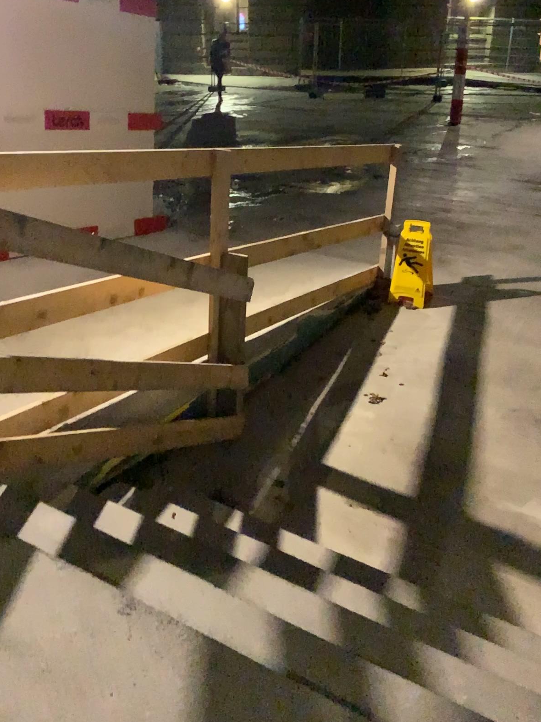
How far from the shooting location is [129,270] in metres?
2.84

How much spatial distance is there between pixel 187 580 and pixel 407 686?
70cm

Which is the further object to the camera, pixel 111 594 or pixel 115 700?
pixel 111 594

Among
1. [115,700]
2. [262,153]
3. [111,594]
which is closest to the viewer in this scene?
[115,700]

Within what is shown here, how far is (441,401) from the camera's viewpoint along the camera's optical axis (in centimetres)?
437

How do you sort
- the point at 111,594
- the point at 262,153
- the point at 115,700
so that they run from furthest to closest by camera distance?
the point at 262,153
the point at 111,594
the point at 115,700

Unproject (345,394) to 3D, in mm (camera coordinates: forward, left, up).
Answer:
(4461, -456, -202)

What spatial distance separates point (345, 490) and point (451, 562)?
66cm

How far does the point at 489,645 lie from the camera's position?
2.41 metres

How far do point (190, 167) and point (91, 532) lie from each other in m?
1.75

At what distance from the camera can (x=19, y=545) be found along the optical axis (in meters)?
2.04

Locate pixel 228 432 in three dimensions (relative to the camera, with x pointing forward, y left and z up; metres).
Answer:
(3.85, 0.22, -0.37)

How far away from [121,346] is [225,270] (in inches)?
29.2

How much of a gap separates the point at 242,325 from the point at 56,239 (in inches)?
72.3

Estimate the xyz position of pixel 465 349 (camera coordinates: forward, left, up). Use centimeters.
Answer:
(491, -131, 8)

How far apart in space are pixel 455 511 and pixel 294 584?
1300 mm

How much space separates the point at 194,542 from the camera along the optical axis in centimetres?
263

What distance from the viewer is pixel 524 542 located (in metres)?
3.27

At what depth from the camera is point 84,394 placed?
9.57 ft

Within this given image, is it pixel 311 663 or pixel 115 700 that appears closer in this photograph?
pixel 115 700

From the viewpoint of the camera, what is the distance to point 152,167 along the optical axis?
10.1 feet

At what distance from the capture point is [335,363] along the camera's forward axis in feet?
15.7
